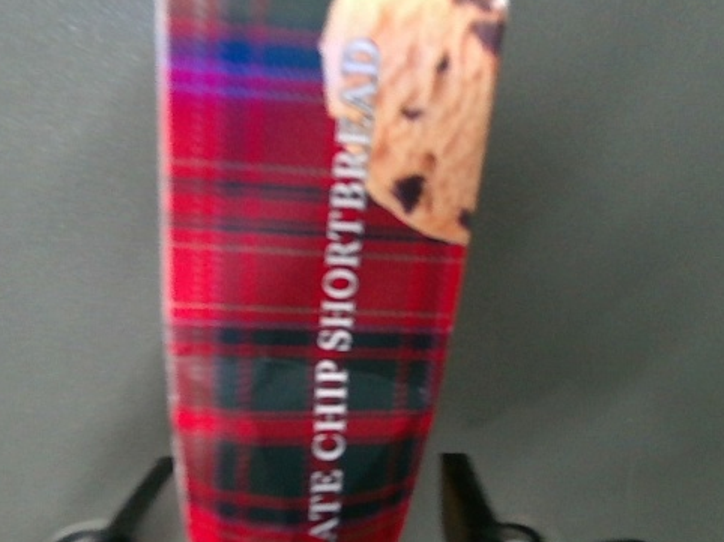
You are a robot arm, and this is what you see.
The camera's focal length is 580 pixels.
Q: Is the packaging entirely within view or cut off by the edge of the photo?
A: Cut off by the edge
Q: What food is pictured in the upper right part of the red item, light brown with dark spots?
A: A chocolate chip shortbread biscuit
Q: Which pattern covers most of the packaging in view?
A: Red and dark tartan plaid
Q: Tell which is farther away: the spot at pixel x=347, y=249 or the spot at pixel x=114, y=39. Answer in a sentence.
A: Between the spot at pixel x=347, y=249 and the spot at pixel x=114, y=39, the more distant from the lens is the spot at pixel x=114, y=39.
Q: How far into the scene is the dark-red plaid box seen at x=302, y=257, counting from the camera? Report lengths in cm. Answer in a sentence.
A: From where the picture was taken, the dark-red plaid box seen at x=302, y=257 is about 9.6 centimeters away.
